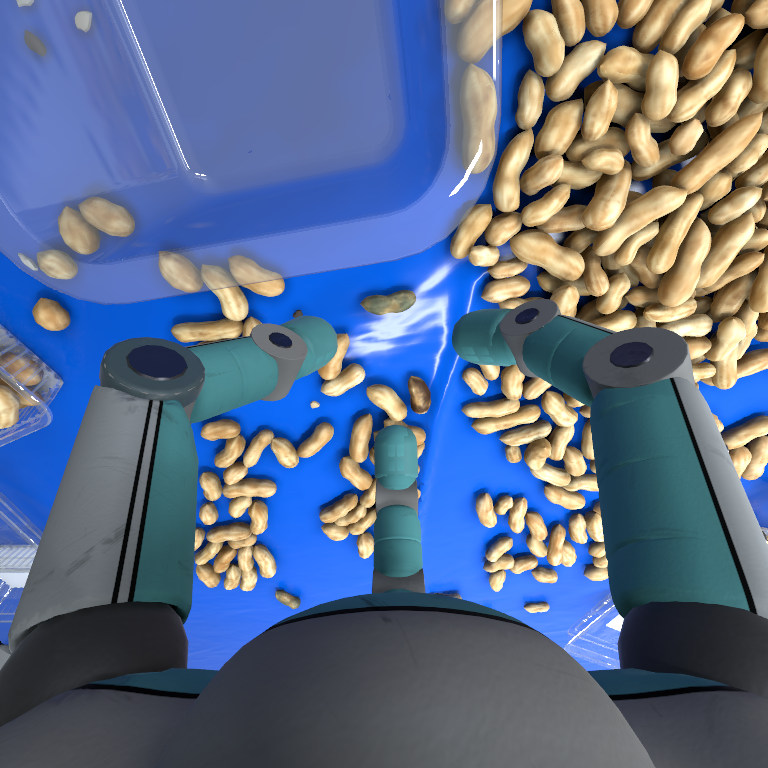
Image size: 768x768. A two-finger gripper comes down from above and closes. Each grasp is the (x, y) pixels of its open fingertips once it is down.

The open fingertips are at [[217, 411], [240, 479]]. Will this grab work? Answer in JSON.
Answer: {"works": false, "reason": "blocked"}

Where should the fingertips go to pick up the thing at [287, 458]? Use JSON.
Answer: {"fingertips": [[259, 421], [300, 464]]}

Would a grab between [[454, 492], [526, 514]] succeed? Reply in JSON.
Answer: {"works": false, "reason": "blocked"}

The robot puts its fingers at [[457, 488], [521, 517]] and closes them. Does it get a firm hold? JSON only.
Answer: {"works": false, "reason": "blocked"}

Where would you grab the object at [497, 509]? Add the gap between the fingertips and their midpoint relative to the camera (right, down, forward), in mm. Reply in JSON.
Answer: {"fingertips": [[467, 526], [516, 478]], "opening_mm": 86, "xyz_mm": [110, 123, 378]}

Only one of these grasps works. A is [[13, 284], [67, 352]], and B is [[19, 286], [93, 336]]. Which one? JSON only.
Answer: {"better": "B", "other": "slips"}

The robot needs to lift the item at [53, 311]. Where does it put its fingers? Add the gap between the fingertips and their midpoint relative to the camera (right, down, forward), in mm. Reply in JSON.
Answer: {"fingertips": [[16, 299], [100, 319]], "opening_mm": 55, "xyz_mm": [-232, -53, 263]}

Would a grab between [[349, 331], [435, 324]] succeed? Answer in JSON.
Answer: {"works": false, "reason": "misses"}

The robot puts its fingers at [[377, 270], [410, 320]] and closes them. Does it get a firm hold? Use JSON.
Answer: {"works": true}

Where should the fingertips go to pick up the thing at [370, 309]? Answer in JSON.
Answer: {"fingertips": [[383, 275], [392, 323]]}

